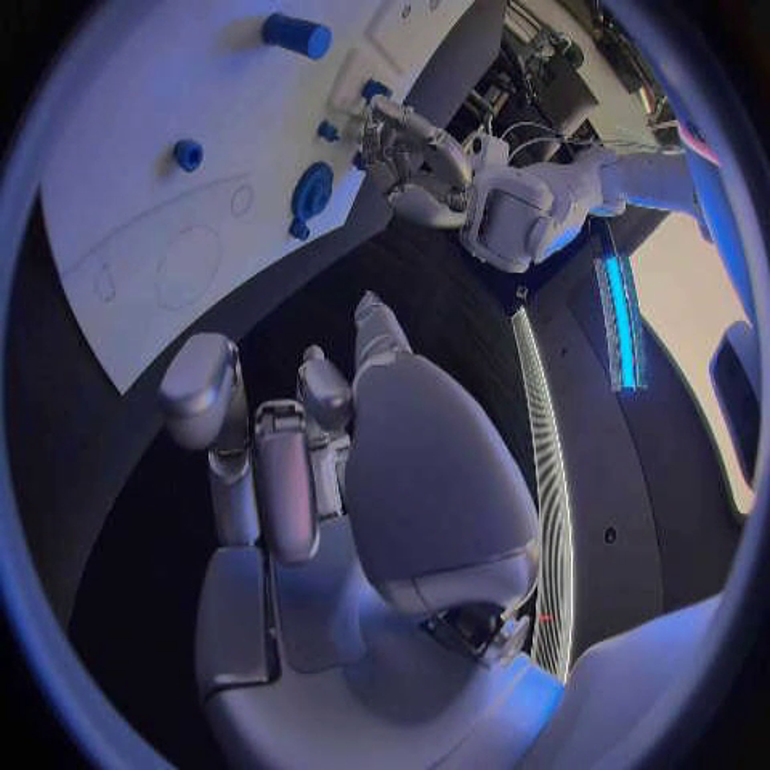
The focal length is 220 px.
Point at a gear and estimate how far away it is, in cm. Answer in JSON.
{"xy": [313, 191], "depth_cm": 20.0}
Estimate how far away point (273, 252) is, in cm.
23.3
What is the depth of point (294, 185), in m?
0.183
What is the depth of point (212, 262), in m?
0.147
